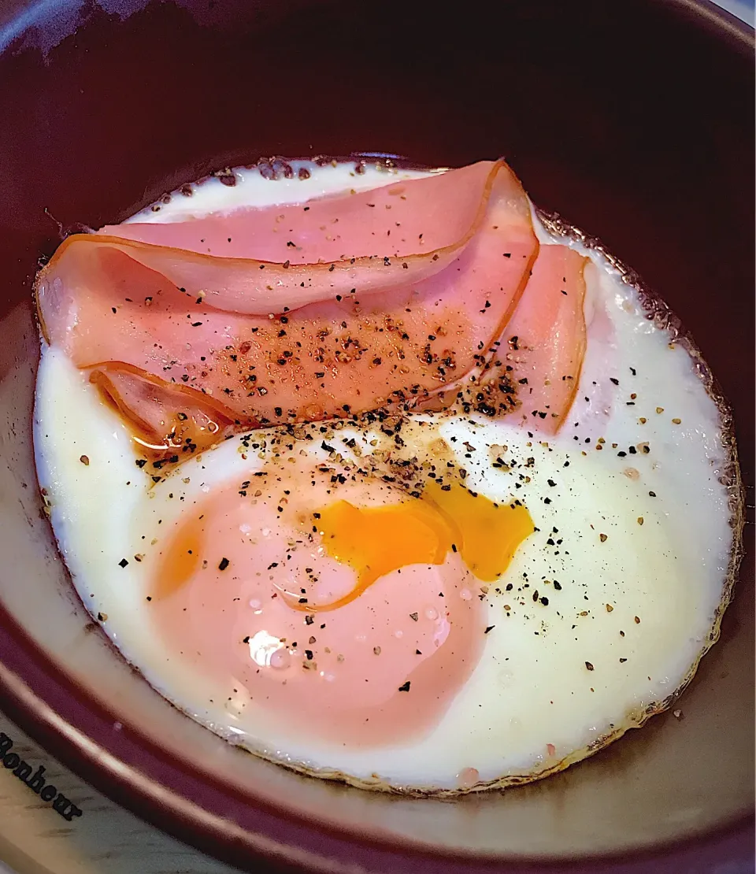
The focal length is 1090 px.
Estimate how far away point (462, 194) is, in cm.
19.8
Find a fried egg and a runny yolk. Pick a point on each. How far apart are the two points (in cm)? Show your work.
Fried egg: at (401, 568), depth ≈ 16.4 cm
Runny yolk: at (424, 534), depth ≈ 16.6 cm
Gap in the image plane ≈ 0.6 cm
Depth gap = 16.6 − 16.4 = 0.2 cm
Total distance = √(gap in the image plane² + depth gap²) = √(0.6² + 0.2²) = 0.6 cm
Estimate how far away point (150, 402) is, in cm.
17.7
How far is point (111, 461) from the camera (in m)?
0.174
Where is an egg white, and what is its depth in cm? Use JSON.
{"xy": [532, 636], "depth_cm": 16.7}
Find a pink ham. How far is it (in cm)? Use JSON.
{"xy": [299, 341], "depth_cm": 18.7}
